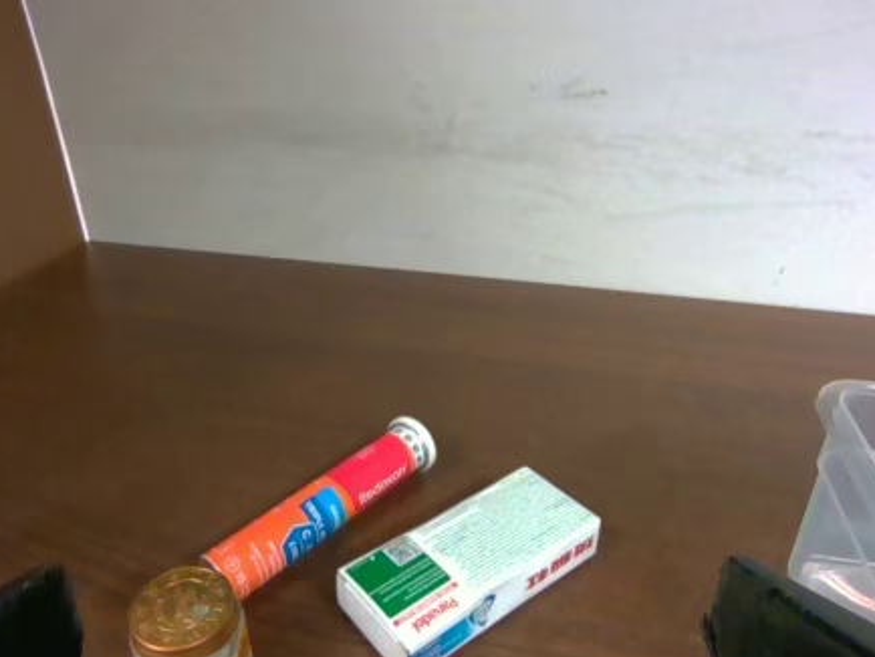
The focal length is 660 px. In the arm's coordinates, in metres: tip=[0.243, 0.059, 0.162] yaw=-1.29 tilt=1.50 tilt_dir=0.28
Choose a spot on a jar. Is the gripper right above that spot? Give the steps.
Jar: pixel (190, 645)
Where the gripper would land: below the image
Offset right in the image: about -0.074 m
Offset up in the image: about 0.083 m
Image right, in the arm's axes = (cos(yaw), sin(yaw)) = (cos(-1.29), sin(-1.29)) = (0.277, -0.961)
Image up, in the arm's axes = (-sin(yaw), cos(yaw)) = (0.961, 0.277)
Move = offset right * image right + offset up * image up = -0.074 * (0.277, -0.961) + 0.083 * (0.961, 0.277) = (0.059, 0.094) m
Goal = tip + move = (0.243, 0.059) + (0.059, 0.094) = (0.302, 0.153) m
Length of the move = sqrt(0.059^2 + 0.094^2) = 0.111 m
Lined up (within 0.02 m)? 0.111 >= 0.02, so no
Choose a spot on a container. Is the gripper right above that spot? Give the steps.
Container: pixel (428, 591)
Where the gripper would land: below the image
Offset right in the image: about 0.012 m
Offset up in the image: about 0.125 m
Image right, in the arm's axes = (cos(yaw), sin(yaw)) = (cos(-1.29), sin(-1.29)) = (0.277, -0.961)
Image up, in the arm's axes = (-sin(yaw), cos(yaw)) = (0.961, 0.277)
Move = offset right * image right + offset up * image up = 0.012 * (0.277, -0.961) + 0.125 * (0.961, 0.277) = (0.123, 0.023) m
Goal = tip + move = (0.243, 0.059) + (0.123, 0.023) = (0.366, 0.082) m
Length of the move = sqrt(0.123^2 + 0.023^2) = 0.125 m
Lined up (within 0.02 m)? 0.125 >= 0.02, so no
